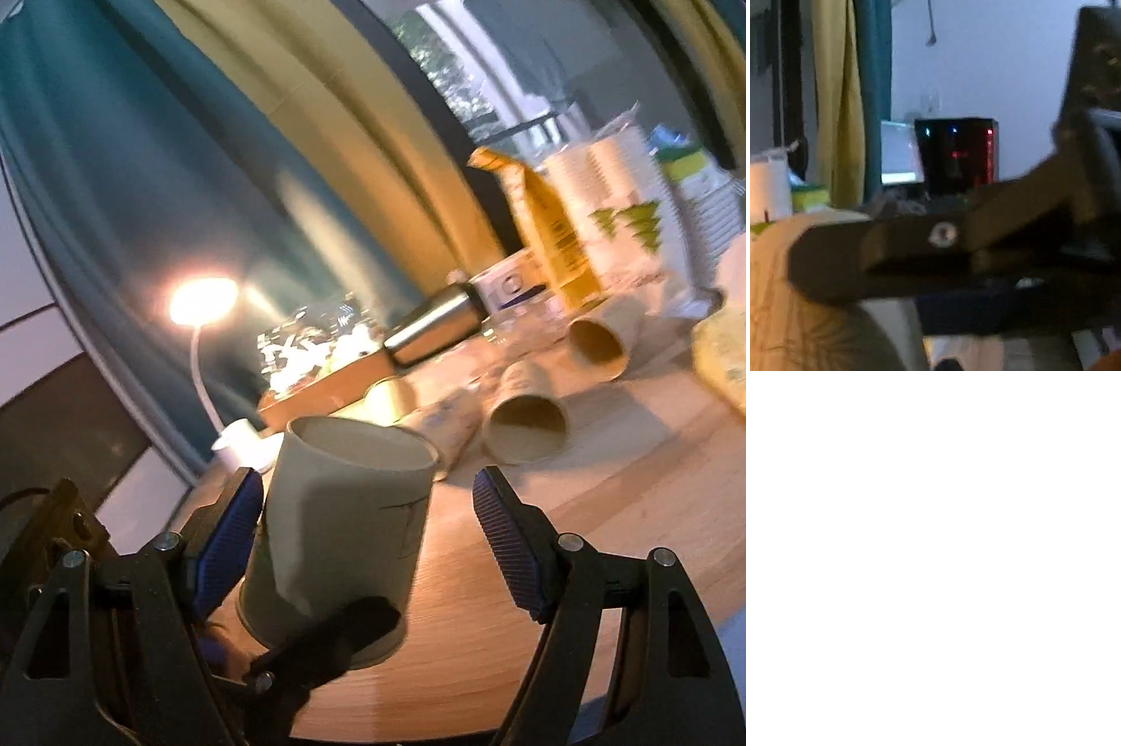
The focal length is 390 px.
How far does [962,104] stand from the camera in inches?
89.99

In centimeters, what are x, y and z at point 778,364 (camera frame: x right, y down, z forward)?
(-3.3, 3.9, 7.3)

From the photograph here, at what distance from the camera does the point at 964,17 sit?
230.2 cm

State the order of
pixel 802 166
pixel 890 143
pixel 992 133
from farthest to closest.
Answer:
1. pixel 992 133
2. pixel 890 143
3. pixel 802 166

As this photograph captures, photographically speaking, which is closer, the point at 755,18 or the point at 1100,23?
the point at 1100,23

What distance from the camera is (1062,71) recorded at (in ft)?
7.240

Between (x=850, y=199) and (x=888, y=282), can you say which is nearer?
(x=888, y=282)

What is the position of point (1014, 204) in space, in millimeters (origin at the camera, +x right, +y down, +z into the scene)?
(14, 3, 69)

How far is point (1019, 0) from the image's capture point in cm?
223.8

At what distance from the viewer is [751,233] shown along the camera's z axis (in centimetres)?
44.2

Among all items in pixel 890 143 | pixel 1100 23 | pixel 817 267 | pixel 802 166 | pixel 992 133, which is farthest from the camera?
pixel 992 133

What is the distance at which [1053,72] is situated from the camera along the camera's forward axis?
7.265 feet

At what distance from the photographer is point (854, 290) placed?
8.4 centimetres

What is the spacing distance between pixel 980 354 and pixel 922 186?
1.608 meters

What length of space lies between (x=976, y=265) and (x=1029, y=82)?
232.0 cm

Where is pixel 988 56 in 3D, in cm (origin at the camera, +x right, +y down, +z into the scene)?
(35.0, -78.1, 227.8)

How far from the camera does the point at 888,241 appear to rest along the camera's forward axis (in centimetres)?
8.0

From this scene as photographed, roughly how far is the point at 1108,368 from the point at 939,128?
206.8cm

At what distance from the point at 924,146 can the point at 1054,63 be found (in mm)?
955

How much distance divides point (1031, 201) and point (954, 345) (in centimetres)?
39.1

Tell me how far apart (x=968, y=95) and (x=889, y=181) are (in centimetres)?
86.8

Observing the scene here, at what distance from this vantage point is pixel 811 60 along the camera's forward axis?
129.8cm
